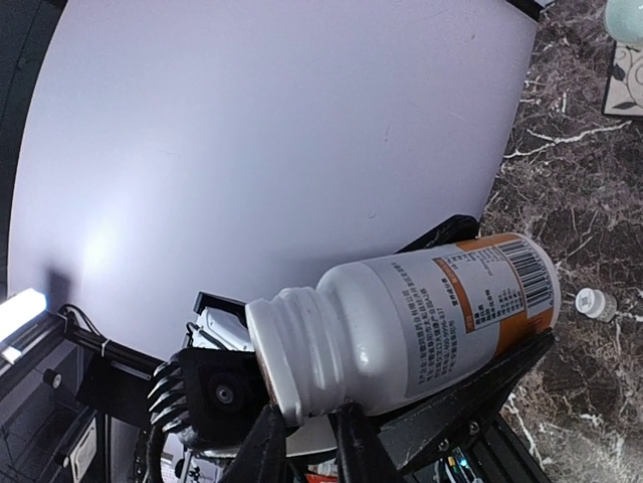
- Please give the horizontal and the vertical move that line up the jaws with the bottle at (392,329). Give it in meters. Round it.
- 0.02 metres to the right, then 0.03 metres up
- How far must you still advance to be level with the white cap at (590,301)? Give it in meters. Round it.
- ~0.15 metres
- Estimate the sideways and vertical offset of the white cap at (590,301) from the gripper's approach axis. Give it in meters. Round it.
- 0.27 metres to the right, then 0.08 metres down
